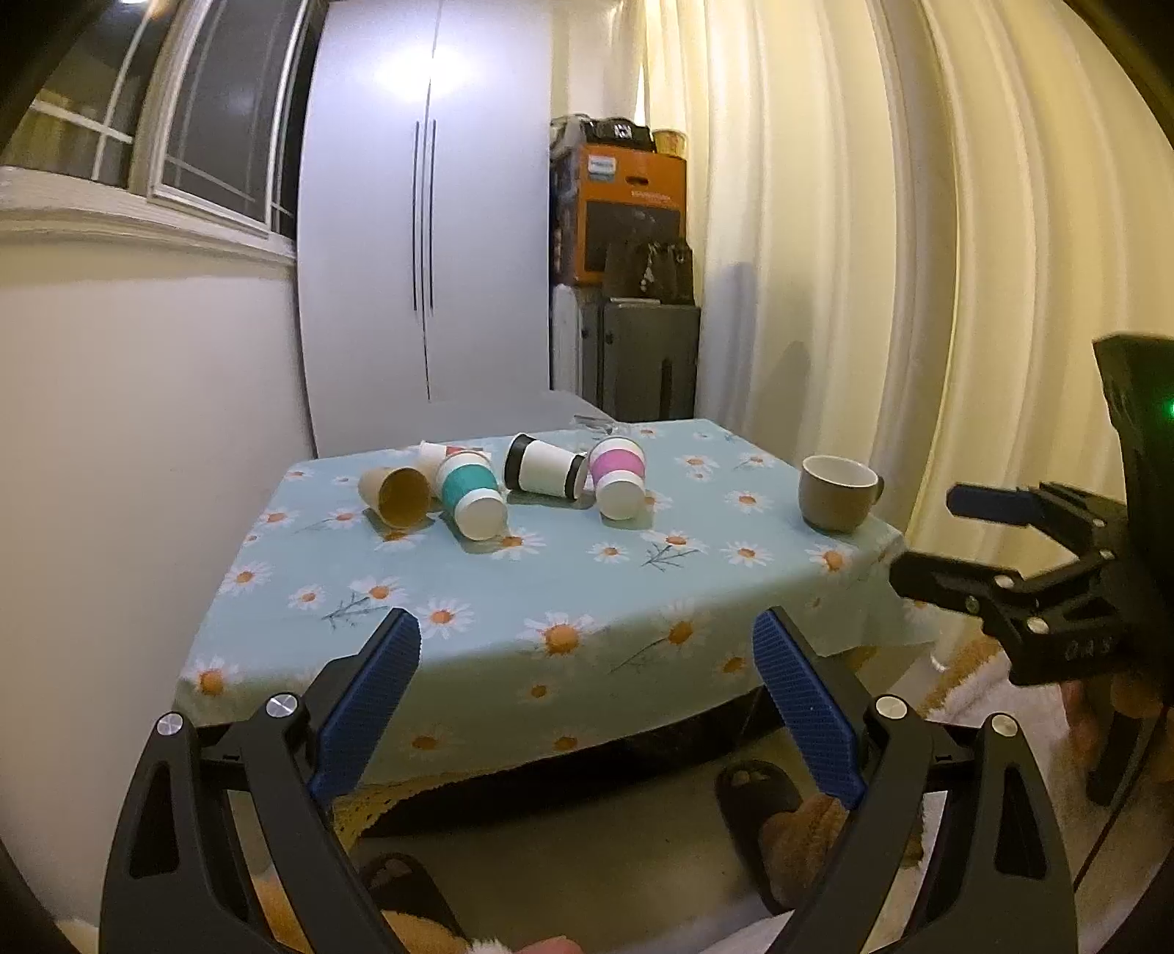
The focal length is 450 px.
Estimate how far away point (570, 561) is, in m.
0.440
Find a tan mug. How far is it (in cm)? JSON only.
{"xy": [837, 488], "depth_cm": 45.5}
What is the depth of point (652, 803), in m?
0.559
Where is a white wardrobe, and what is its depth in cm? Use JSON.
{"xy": [425, 187], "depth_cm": 135.3}
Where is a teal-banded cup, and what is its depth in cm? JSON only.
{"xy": [467, 485], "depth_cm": 46.4}
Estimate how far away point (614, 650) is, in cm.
35.6
